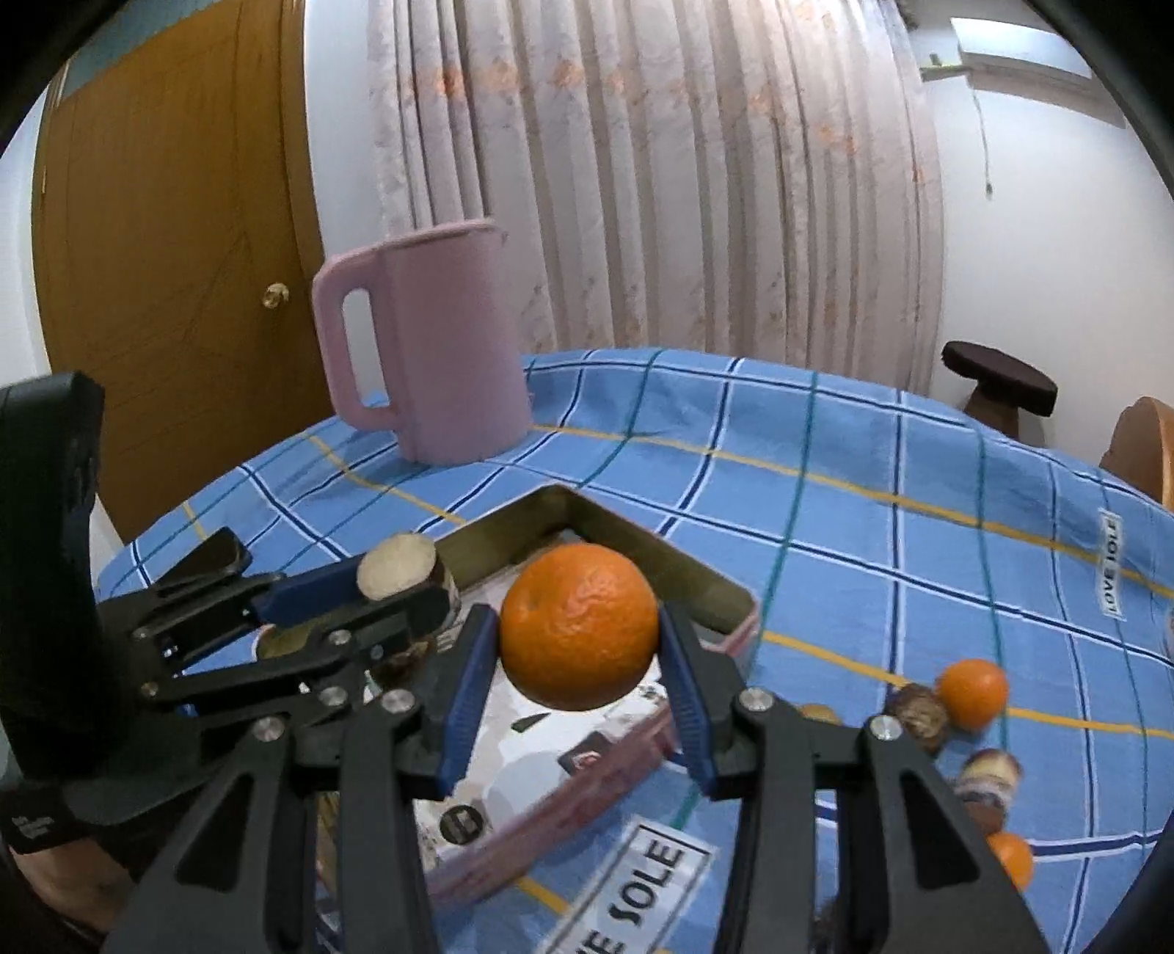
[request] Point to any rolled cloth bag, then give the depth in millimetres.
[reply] I can't spot any rolled cloth bag.
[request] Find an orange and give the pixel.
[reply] (579, 634)
